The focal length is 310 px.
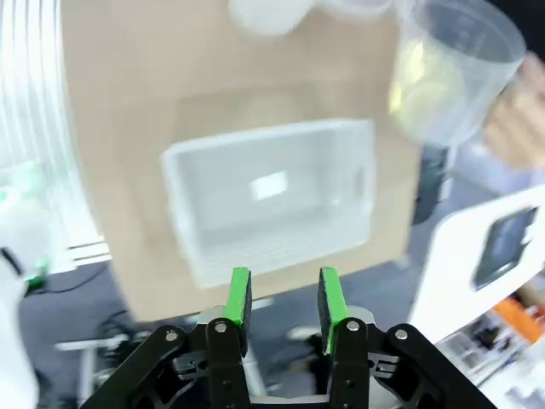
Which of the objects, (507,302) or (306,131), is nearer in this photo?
(306,131)

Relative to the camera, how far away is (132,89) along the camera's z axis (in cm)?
35.8

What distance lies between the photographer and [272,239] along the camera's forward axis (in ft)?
1.754

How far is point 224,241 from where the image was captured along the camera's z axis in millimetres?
503

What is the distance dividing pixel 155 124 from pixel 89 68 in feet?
0.406

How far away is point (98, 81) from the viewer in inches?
13.25

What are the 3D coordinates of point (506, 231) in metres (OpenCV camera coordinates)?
(0.809, 0.079, 0.858)

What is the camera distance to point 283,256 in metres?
0.488

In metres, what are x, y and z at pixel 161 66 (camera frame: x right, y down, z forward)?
(-0.148, -0.188, 0.359)

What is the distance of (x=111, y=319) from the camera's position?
147.2 centimetres

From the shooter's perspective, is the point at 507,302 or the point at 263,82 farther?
the point at 507,302

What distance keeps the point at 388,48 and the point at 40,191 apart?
68.5 cm

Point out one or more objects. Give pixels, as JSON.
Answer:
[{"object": "beaker", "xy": [456, 72]}]

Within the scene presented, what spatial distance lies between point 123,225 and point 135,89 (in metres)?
0.200

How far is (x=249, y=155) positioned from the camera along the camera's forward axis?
1.498 ft

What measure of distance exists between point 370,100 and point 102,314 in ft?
5.406

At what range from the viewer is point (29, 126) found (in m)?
0.421

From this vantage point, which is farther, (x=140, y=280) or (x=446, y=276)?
(x=446, y=276)
